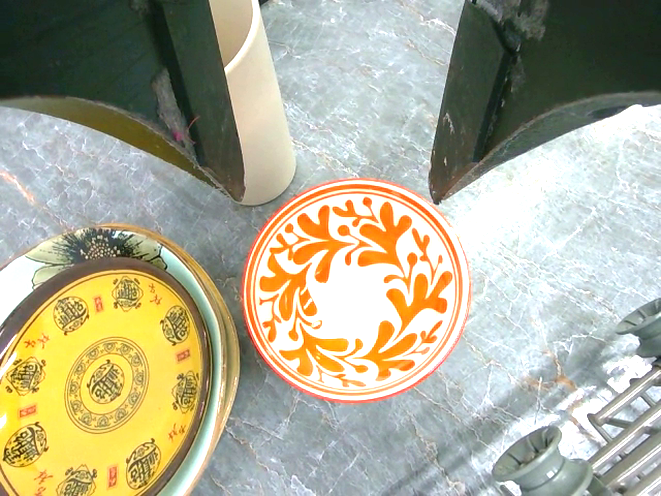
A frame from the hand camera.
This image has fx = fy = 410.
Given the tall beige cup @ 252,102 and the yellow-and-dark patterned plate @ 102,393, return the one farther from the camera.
the yellow-and-dark patterned plate
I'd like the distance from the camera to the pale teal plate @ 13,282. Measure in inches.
11 inches
